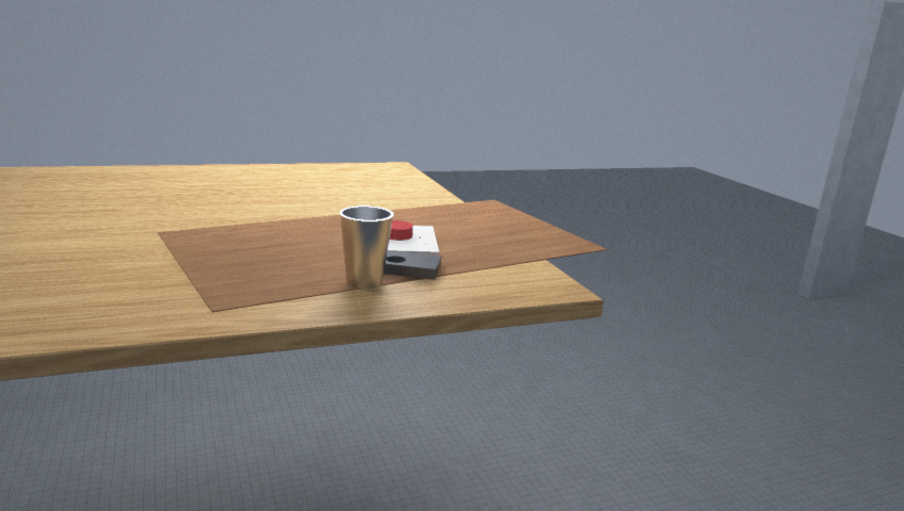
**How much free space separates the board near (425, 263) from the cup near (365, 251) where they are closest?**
0.014 m.

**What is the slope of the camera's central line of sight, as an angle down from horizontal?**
19°.

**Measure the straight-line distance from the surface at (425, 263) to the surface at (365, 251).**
0.123 m.

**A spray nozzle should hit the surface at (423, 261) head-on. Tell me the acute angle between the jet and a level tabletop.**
90°.

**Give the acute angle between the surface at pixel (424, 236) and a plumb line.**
90°.

